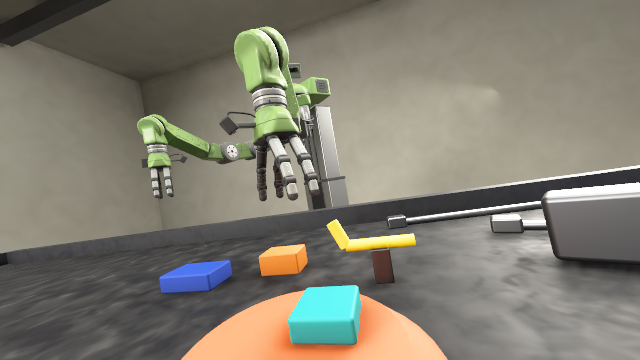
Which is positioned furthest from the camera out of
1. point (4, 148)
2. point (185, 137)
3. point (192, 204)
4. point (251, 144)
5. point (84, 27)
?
point (192, 204)

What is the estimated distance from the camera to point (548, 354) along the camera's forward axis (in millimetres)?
159

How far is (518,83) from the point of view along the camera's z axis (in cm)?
276.8

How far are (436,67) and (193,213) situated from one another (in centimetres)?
433.4

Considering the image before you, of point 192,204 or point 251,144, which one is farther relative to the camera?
point 192,204

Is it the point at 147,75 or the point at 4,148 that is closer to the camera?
the point at 4,148

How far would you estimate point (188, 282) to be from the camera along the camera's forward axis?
371 millimetres

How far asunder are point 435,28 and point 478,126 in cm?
138.5

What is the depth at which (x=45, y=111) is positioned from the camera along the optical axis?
285.8cm

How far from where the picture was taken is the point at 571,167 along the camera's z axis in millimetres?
2671

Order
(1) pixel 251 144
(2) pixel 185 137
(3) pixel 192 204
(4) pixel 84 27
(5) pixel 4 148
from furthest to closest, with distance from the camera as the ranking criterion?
(3) pixel 192 204 > (4) pixel 84 27 > (5) pixel 4 148 > (1) pixel 251 144 > (2) pixel 185 137

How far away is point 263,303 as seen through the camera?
0.239 m

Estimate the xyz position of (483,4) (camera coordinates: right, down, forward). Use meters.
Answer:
(2.022, -2.171, 2.829)

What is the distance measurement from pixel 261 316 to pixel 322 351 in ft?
0.266

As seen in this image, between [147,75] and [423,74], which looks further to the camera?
[147,75]

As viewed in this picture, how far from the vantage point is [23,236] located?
252.0 cm

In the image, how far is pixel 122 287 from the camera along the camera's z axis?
0.457 meters

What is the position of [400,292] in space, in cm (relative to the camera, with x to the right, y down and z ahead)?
(9.5, 13.2, 26.9)

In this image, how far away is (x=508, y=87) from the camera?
2.794m

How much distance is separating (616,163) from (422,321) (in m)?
4.020

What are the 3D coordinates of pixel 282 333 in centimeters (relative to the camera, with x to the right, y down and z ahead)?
(-3.0, 12.4, 18.5)

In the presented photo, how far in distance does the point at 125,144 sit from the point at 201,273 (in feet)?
14.910

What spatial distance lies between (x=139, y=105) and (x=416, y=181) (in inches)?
189.13
